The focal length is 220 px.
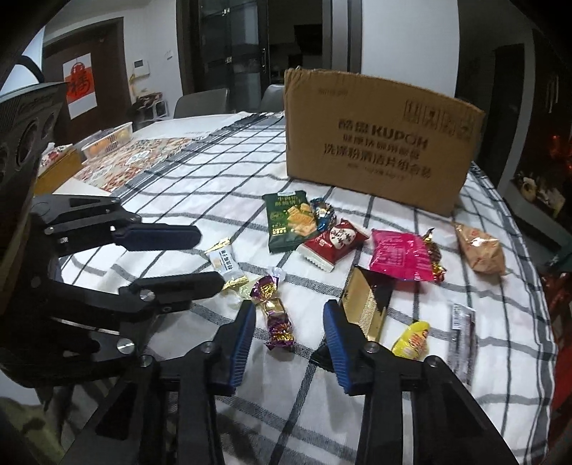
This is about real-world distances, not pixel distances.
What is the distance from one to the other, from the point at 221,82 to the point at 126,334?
6.853ft

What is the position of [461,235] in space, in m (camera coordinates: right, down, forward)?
(0.177, -0.011, 0.175)

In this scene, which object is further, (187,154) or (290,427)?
(187,154)

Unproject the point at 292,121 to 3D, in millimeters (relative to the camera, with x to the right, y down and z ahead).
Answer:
(4, -150, 235)

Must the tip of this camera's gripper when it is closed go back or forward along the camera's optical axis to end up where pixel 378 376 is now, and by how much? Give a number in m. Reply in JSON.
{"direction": "back", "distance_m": 0.069}

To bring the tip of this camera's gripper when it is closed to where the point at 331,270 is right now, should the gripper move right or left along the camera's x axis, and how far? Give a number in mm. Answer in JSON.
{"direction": "right", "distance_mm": 35}

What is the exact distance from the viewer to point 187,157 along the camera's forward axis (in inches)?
15.68

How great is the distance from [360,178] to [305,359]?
0.714 feet

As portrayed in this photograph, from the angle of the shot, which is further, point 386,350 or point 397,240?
point 397,240

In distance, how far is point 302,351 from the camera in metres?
0.14

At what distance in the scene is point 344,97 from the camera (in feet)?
0.63

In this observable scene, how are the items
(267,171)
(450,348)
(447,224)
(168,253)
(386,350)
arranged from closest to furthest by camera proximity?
1. (386,350)
2. (450,348)
3. (168,253)
4. (447,224)
5. (267,171)

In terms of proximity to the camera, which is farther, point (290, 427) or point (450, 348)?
point (450, 348)

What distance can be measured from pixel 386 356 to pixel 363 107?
0.23m

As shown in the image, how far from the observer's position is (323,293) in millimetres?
169

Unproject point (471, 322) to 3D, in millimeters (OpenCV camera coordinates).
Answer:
(144, 60, 122)

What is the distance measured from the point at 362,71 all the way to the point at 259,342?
1.47 m

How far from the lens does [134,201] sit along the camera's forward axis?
285 millimetres

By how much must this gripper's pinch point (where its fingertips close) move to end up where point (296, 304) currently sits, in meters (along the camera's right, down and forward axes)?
(0.004, 0.007, 0.033)

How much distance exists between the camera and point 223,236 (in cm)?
21.8

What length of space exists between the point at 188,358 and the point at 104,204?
4.66 inches

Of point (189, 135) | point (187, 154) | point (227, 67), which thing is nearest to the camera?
point (187, 154)

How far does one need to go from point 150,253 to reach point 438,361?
0.829 ft

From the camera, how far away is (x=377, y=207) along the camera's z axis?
0.25 m

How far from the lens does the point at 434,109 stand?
0.16 metres

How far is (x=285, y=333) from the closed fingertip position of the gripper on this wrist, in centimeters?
2.1

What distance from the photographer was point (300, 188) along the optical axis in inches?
11.03
